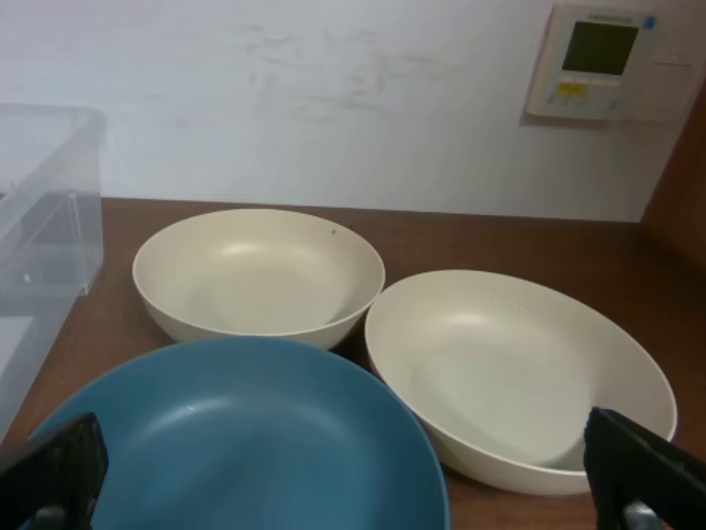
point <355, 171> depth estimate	61 centimetres.
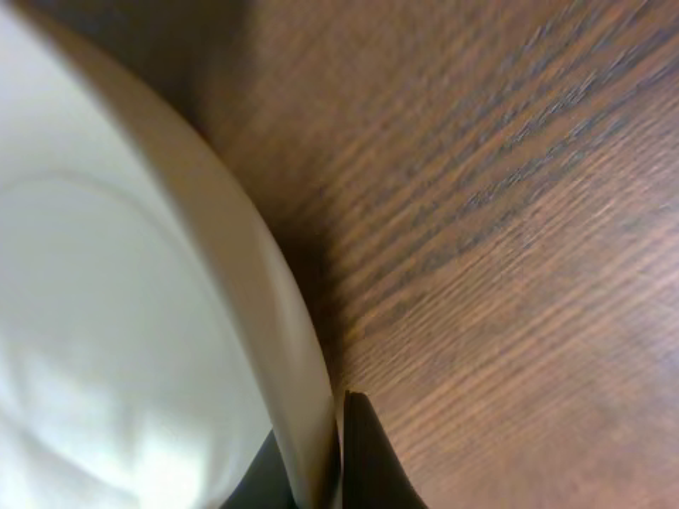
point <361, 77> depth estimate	11 centimetres.
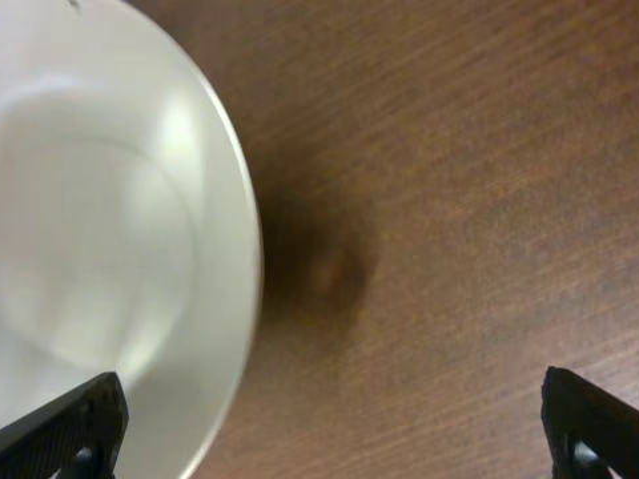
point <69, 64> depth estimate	18 centimetres.
